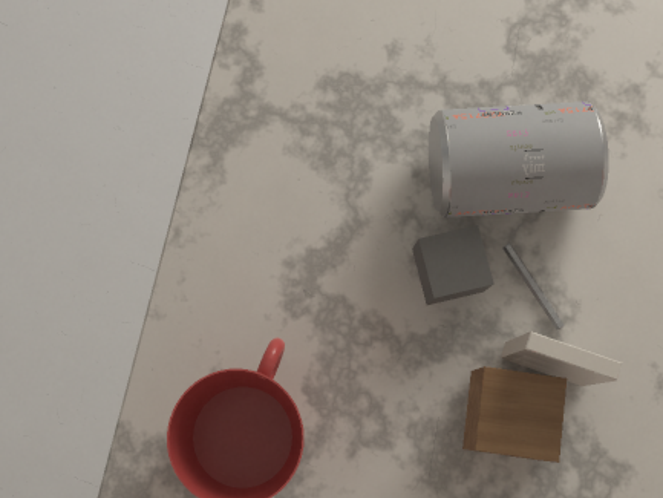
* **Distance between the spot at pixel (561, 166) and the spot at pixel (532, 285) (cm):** 9.6
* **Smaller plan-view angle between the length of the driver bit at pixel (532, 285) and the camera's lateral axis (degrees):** 58
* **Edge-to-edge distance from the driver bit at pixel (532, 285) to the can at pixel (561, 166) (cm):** 2.5
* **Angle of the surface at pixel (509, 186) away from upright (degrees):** 48
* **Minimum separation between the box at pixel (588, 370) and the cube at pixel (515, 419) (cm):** 0.5
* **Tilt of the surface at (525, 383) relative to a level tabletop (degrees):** 0
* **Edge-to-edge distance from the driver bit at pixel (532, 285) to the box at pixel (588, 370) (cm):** 2.0
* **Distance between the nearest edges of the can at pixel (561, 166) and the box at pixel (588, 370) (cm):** 8.5
